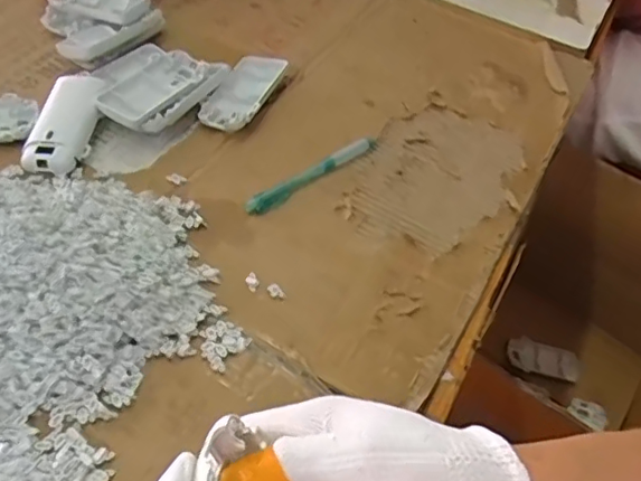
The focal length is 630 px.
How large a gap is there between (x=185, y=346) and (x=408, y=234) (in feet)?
0.597

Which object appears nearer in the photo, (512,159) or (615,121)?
(512,159)

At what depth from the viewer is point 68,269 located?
0.383 m

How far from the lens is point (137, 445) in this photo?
35.5cm

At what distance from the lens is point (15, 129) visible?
1.606 ft

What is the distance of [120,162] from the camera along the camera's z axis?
0.491 m

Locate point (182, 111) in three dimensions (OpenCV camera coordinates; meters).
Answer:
(-0.110, -0.103, 0.503)

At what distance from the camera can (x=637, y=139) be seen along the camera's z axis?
0.765 metres

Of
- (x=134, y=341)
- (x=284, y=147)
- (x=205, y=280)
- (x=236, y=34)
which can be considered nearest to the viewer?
(x=134, y=341)

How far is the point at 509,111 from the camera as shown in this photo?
570mm

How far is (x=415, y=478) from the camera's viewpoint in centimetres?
23.5

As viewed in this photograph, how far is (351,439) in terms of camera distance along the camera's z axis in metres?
0.246

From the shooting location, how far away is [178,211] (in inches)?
17.89

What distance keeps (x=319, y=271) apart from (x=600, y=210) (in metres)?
0.468

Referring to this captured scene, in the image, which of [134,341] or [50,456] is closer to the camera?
[50,456]

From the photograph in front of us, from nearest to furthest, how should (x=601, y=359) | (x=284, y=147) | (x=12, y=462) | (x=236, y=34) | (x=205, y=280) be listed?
1. (x=12, y=462)
2. (x=205, y=280)
3. (x=284, y=147)
4. (x=236, y=34)
5. (x=601, y=359)

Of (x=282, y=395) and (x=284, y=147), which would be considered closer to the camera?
(x=282, y=395)

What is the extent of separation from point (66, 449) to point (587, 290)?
27.82 inches

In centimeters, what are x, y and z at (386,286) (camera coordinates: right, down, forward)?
(4.6, 3.2, 43.8)

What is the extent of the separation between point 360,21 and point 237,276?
32.0cm

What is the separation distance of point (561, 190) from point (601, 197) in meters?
0.046

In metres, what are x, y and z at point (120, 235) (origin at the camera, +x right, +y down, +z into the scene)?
(-0.132, -0.003, 0.415)

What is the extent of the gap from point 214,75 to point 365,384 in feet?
0.947
